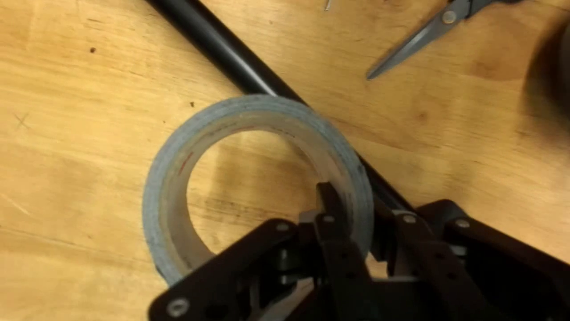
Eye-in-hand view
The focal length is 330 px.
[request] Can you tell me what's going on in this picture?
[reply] A black gripper is at a roll of grey tape above a wooden table, with a black tube and a pair of scissors nearby.
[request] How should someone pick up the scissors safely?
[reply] By the handles, with the blades closed.
[request] What's the z-distance of pixel (x=270, y=64) from the camera?
[reply] 278 millimetres.
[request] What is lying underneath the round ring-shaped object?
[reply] A long black tube lies under the roll of tape on the wooden table.
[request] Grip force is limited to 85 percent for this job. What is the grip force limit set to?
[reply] 85 percent
[request] does pixel (x=539, y=152) sit closer to the lens than pixel (x=202, y=121) does
Return a boolean.
[reply] False
